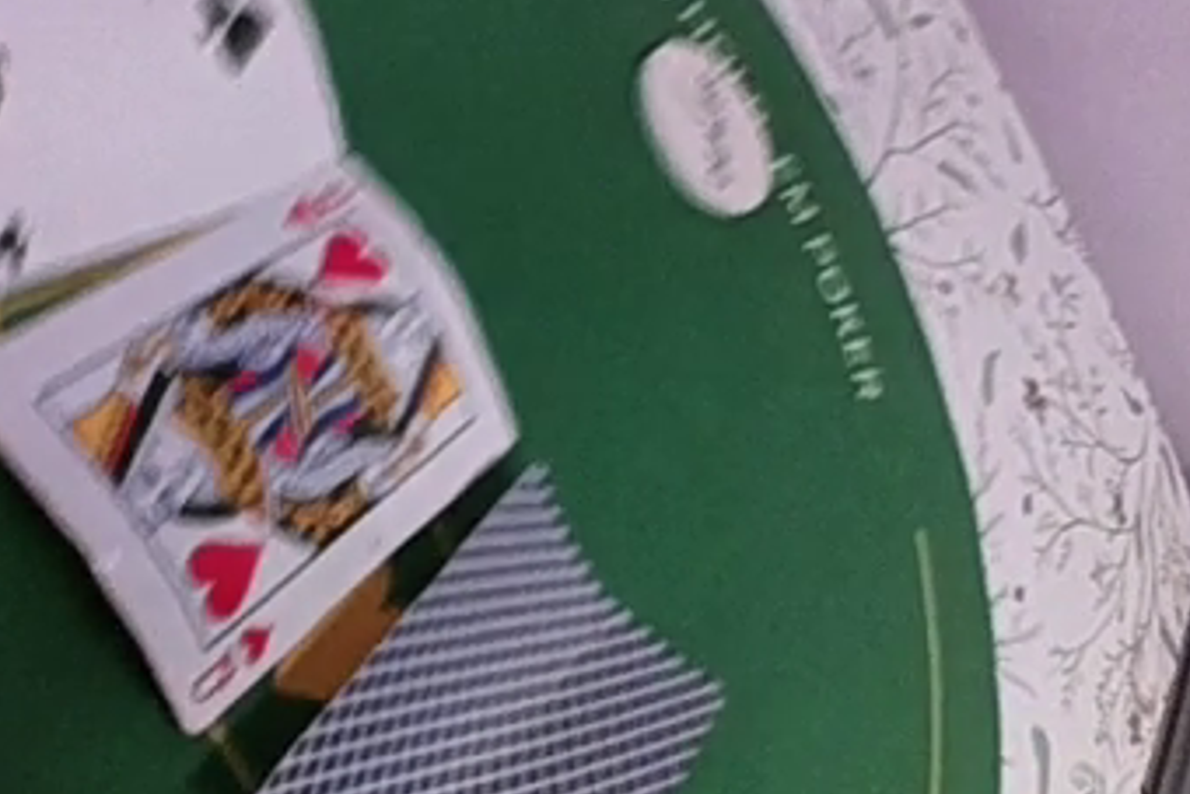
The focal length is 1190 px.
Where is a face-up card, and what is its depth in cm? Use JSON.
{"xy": [253, 414], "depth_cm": 16.7}
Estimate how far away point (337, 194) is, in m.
0.200
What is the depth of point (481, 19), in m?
0.250
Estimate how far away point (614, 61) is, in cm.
28.1
